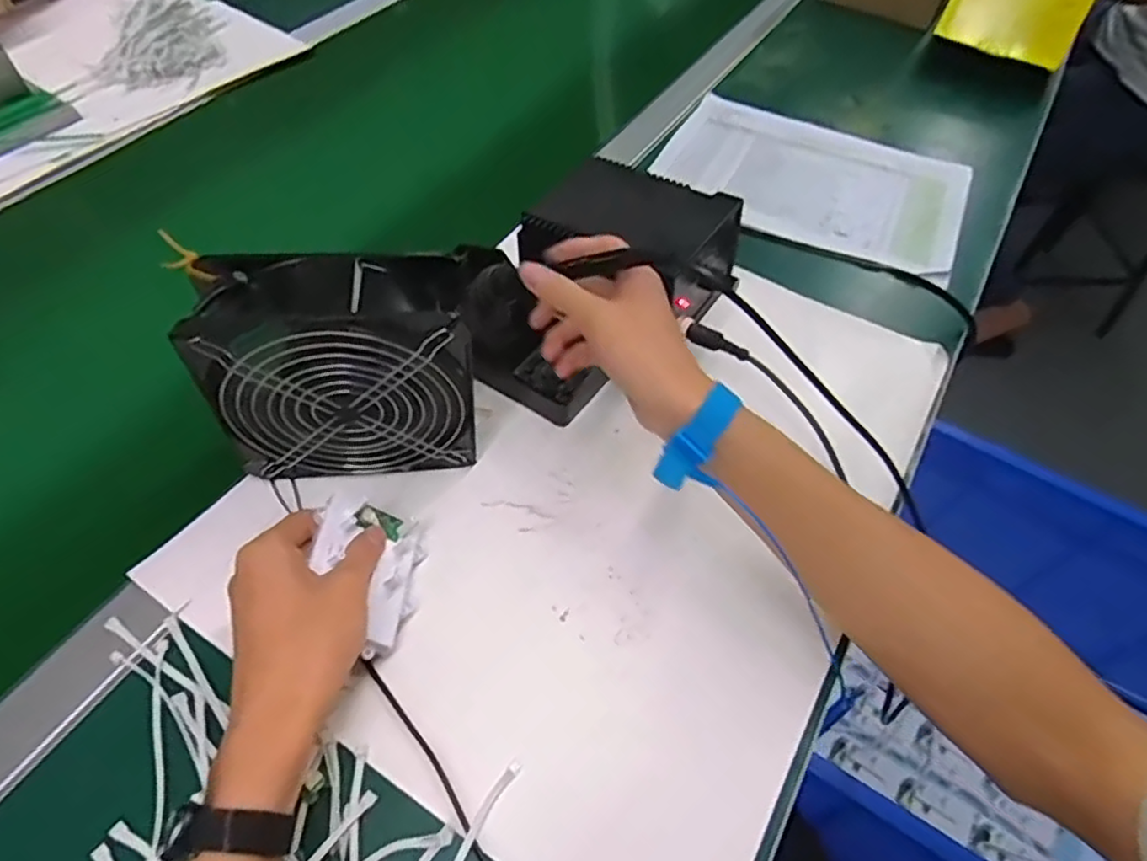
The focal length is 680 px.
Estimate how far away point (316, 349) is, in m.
0.395
